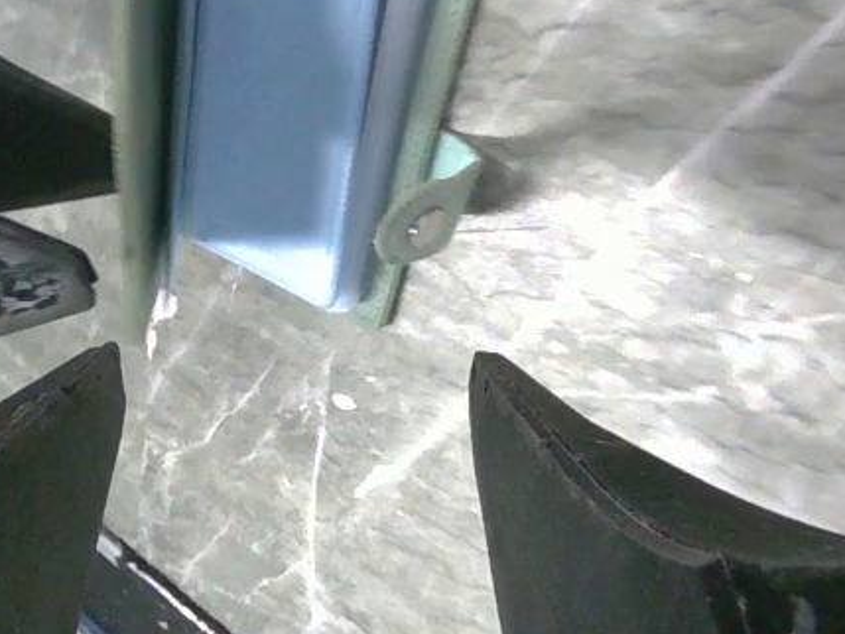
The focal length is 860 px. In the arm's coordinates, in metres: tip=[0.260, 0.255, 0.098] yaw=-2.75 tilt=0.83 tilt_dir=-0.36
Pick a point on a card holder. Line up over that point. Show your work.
Card holder: at (288, 14)
Spot straight below the gripper: (518, 244)
Gap right in the image ~ -0.054 m
Gap up in the image ~ 0.054 m
Image right, in the arm's axes = (cos(yaw), sin(yaw)) = (cos(-2.75), sin(-2.75)) = (-0.924, -0.382)
Image up, in the arm's axes = (-sin(yaw), cos(yaw)) = (0.382, -0.924)
Move = gap right * image right + gap up * image up = -0.054 * (-0.924, -0.382) + 0.054 * (0.382, -0.924) = (0.071, -0.029) m
New position = tip + move = (0.260, 0.255) + (0.071, -0.029) = (0.331, 0.226) m
Length of the move = sqrt(0.071**2 + (-0.029)**2) = 0.077 m
Lined up to begin with (within 0.02 m)? 0.077 >= 0.02, so no
